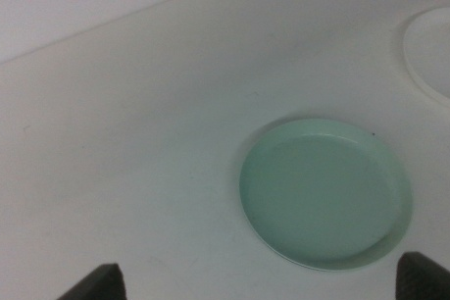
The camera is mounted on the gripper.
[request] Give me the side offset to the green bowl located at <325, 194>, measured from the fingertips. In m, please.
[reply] 0.079 m to the right, approximately.
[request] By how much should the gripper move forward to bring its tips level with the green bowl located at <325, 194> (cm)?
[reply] Roughly 34.7 cm.
